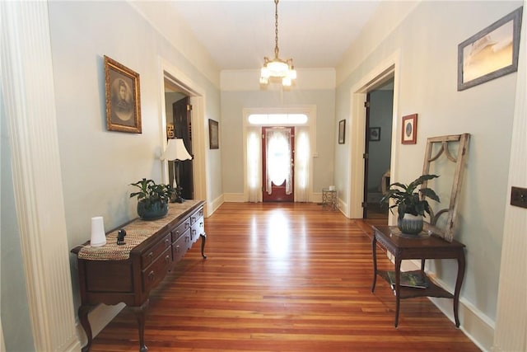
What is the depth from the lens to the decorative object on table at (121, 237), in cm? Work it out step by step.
Opposite edges: (122, 228), (120, 245)
Physical span parallel to the image plane ≈ 11.8 cm
Span in pixels = √((122 − 120)² + (245 − 228)²) = 17 px
Focal length ≈ 240 px
Distance = focal length × physical span / span in pixels = 240 × 11.8 / 17 = 166.6 cm
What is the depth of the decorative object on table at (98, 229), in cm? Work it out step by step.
Opposite edges: (98, 216), (98, 246)
Physical span parallel to the image plane ≈ 20.5 cm
Span in pixels = 246 − 216 = 30 px
Distance = focal length × physical span / span in pixels = 240 × 20.5 / 30 = 164.0 cm
